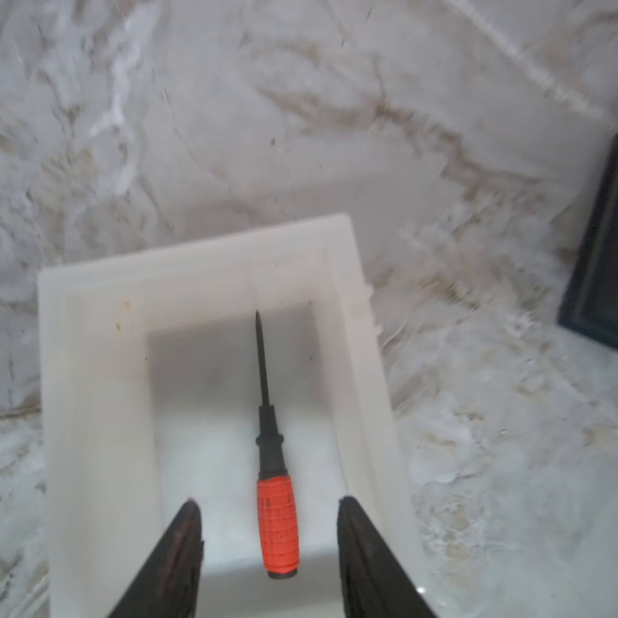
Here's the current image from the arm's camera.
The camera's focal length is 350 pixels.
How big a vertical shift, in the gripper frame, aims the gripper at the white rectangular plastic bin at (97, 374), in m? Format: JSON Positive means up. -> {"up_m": 0.002}
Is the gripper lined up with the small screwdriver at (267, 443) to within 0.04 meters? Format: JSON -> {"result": false}
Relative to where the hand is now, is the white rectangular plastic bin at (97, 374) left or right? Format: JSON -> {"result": "left"}
